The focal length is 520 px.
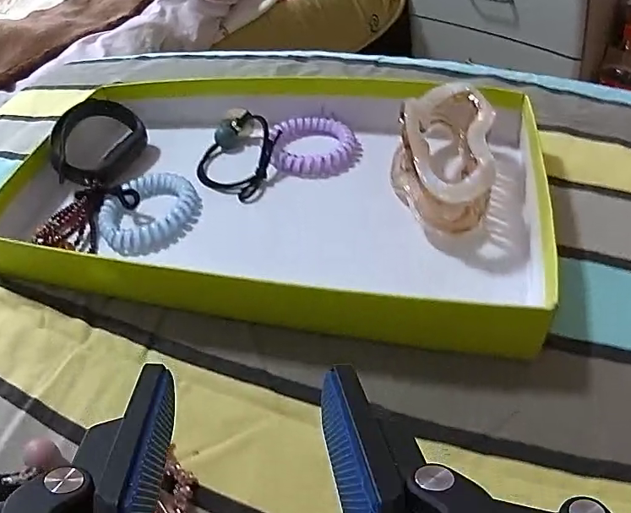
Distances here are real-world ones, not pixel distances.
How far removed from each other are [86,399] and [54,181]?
6.25 inches

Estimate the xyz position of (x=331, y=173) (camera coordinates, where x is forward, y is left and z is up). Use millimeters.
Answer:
(276, -9, 44)

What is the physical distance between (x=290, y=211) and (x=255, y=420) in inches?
4.40

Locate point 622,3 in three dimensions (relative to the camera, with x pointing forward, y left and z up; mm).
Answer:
(925, -717, 555)

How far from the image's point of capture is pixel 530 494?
0.500 ft

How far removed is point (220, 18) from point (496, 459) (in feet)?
2.540

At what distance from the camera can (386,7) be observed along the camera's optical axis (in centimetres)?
97.4

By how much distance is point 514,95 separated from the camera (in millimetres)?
264

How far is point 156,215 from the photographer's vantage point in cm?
26.7

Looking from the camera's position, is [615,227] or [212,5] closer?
[615,227]

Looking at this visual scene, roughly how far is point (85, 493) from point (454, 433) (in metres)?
0.135

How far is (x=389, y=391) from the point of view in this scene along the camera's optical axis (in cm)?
18.7

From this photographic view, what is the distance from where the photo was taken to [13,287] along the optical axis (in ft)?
0.796

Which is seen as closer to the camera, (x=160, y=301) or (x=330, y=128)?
(x=160, y=301)

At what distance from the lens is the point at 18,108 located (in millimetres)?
406

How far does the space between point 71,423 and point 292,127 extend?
8.04 inches

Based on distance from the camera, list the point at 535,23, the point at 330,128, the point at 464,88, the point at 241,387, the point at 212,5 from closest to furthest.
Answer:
the point at 241,387, the point at 464,88, the point at 330,128, the point at 212,5, the point at 535,23

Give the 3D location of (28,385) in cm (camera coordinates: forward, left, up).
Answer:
(20.0, 12.6, -5.9)

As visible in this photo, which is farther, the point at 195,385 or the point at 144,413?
the point at 195,385

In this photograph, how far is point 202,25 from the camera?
0.707m

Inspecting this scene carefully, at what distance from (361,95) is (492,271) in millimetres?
132

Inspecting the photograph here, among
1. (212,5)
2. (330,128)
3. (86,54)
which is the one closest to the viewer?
(330,128)

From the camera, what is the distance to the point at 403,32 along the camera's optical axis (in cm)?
108.2
